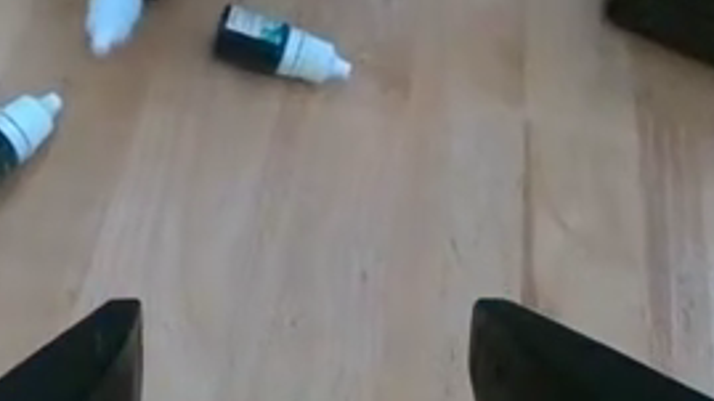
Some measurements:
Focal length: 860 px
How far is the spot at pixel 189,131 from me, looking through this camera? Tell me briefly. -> The spot at pixel 189,131 lies at roughly 285 mm from the camera.
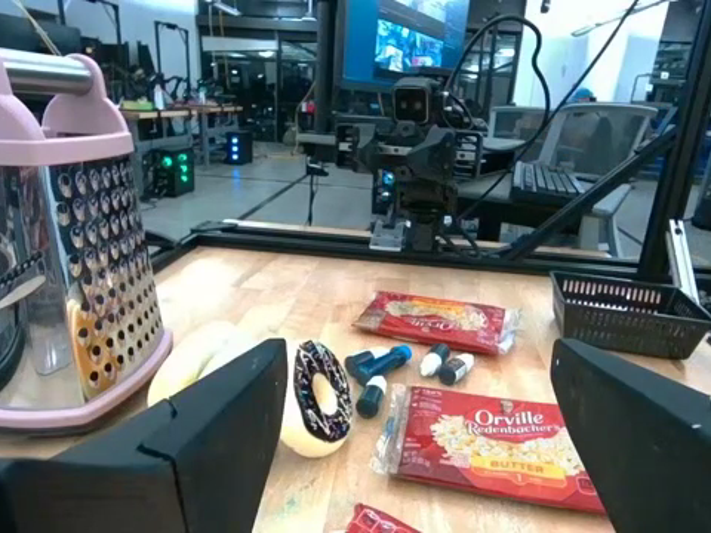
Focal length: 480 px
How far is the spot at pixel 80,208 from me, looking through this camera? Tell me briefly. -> The spot at pixel 80,208 lies at roughly 327 mm from the camera.
